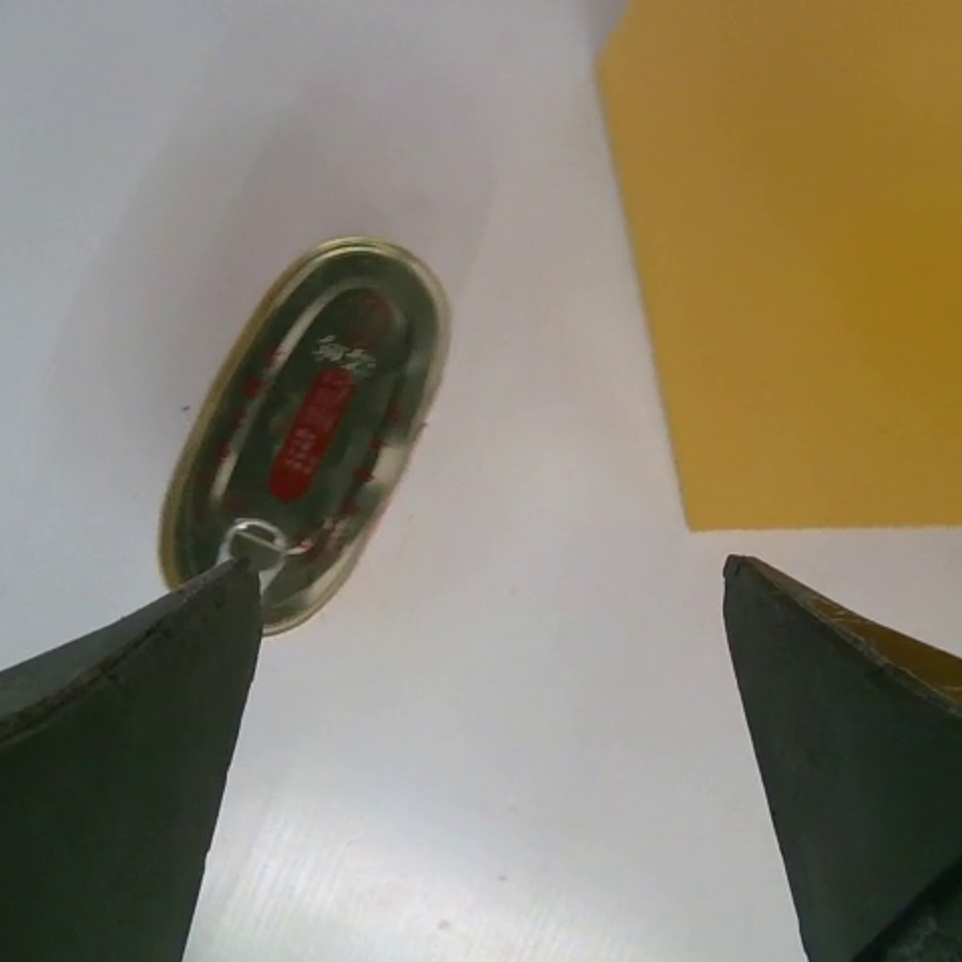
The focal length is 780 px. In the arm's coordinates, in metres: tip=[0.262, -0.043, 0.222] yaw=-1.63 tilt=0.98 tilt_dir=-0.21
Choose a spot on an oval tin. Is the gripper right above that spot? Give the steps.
Oval tin: at (310, 420)
Spot straight below the gripper: (394, 566)
Offset right in the image ≈ -0.037 m
Offset up in the image ≈ 0.052 m
Image right, in the arm's axes = (cos(yaw), sin(yaw)) = (cos(-1.63), sin(-1.63)) = (-0.059, -0.998)
Image up, in the arm's axes = (-sin(yaw), cos(yaw)) = (0.998, -0.059)
Move = offset right × image right + offset up × image up = -0.037 × (-0.059, -0.998) + 0.052 × (0.998, -0.059) = (0.054, 0.034) m
New position = tip + move = (0.262, -0.043) + (0.054, 0.034) = (0.316, -0.009) m
Length of the move = √(0.054² + 0.034²) = 0.064 m
Lined up (within 0.02 m)? 0.064 ≥ 0.02, so no
